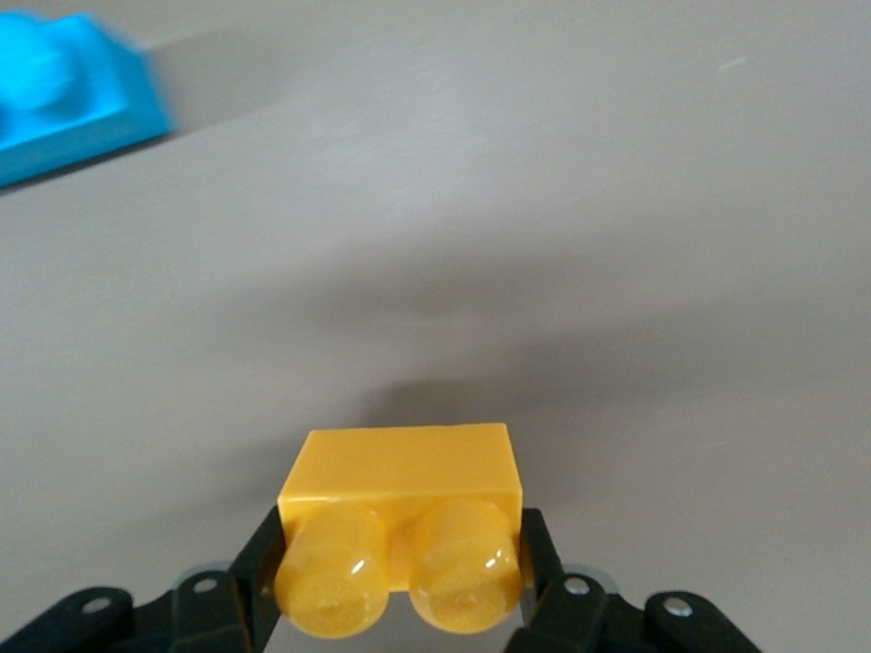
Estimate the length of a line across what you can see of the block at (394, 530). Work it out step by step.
Real size ≈ 6.0 cm
Endpoints: (286, 534), (518, 527)
Size in the image = √((518 − 286)² + (534 − 527)²) = 232 px
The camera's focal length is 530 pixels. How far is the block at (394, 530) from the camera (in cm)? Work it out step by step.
Distance from the camera = focal length × real size ÷ size in the image = 530 × 6.0 ÷ 232 = 13.7 cm
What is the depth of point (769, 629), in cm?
27.3
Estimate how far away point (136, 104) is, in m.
0.189
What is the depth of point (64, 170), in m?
0.214
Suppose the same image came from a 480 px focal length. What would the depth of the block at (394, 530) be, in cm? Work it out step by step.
Distance from the camera = focal length × real size ÷ size in the image = 480 × 6.0 ÷ 232 = 12.4 cm
